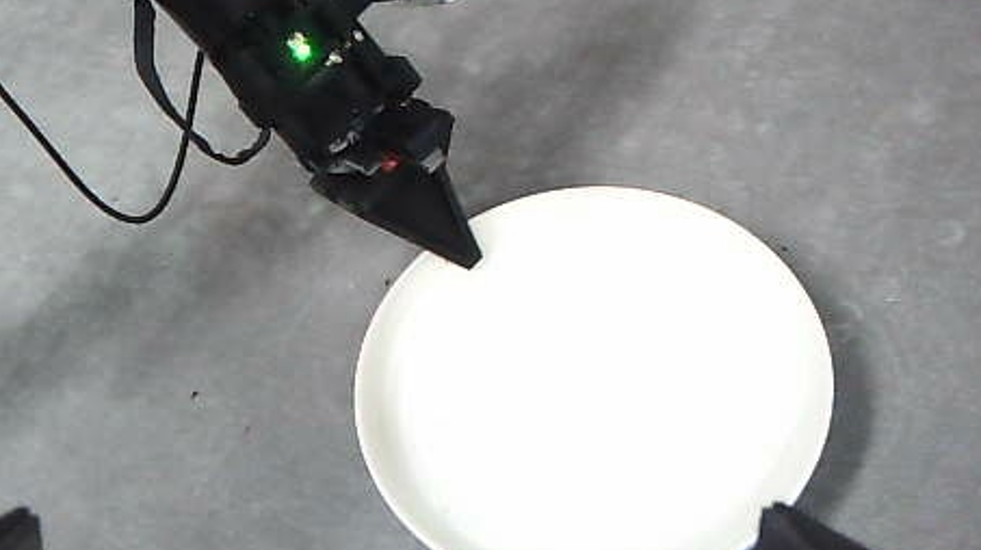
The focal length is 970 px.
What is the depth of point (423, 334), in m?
0.492
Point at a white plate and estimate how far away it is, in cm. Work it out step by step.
Pixel: (590, 408)
Opposite edges: (356, 396), (830, 396)
Size in the image = 830 - 356 = 474 px
Real size: about 20.9 cm
Depth = focal length * real size / size in the image = 970 * 20.9 / 474 = 42.8 cm
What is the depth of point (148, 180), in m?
0.642
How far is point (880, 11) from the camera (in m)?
0.543
